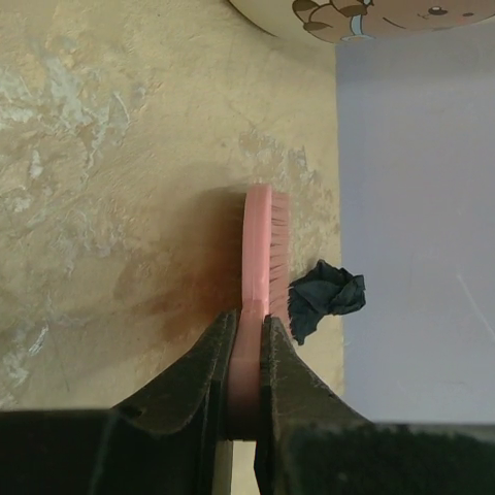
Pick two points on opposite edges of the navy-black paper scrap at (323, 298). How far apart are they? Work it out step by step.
Real size ≈ 3.8 cm
Edge pixels: (307, 272), (334, 315)
Size in the image = √((334 - 307)² + (315 - 272)²) = 51 px
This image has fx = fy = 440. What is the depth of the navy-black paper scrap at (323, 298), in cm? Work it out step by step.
Depth = focal length · real size / size in the image = 440 · 3.8 / 51 = 32.8 cm
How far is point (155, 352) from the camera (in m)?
0.20
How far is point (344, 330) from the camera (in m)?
0.39
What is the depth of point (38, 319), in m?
0.16
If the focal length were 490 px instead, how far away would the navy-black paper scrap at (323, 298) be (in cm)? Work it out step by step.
Depth = focal length · real size / size in the image = 490 · 3.8 / 51 = 36.5 cm
